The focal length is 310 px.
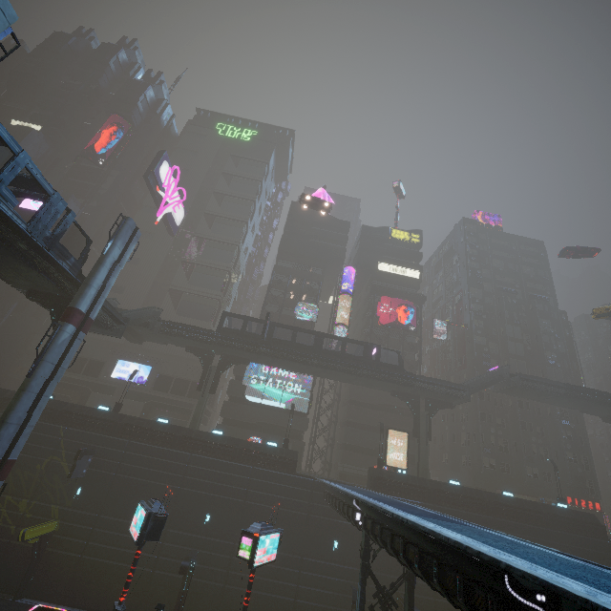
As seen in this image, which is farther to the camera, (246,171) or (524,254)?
(246,171)

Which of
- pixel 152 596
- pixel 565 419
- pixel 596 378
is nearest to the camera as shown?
pixel 152 596

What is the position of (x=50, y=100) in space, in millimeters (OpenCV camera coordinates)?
(-54597, -43780, 65312)

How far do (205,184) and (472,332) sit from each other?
58.7 m

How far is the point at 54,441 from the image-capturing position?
28422 millimetres

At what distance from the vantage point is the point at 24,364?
4812 cm

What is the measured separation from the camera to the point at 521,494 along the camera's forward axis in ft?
135

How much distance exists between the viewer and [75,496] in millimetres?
26938

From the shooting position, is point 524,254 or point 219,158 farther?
point 219,158

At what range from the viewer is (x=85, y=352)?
153ft

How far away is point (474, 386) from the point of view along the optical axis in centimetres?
3684

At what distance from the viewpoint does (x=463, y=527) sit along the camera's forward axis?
11086 millimetres

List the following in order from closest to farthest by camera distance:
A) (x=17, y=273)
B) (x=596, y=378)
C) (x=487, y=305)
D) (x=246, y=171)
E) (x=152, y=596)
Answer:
1. (x=17, y=273)
2. (x=152, y=596)
3. (x=487, y=305)
4. (x=246, y=171)
5. (x=596, y=378)

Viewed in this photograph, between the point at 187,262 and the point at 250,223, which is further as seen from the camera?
the point at 250,223

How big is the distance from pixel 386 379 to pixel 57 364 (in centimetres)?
3023

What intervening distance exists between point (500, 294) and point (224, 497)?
5284 cm

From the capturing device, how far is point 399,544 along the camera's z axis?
1217 cm

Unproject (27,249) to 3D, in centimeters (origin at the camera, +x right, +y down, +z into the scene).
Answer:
(-1553, -312, 1705)

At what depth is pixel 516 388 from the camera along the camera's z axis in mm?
37969

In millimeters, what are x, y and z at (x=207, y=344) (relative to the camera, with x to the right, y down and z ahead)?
(-11411, 4509, 35625)

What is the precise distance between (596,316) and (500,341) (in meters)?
17.1

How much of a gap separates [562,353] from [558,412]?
1157 cm

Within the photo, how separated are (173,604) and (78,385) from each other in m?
32.7
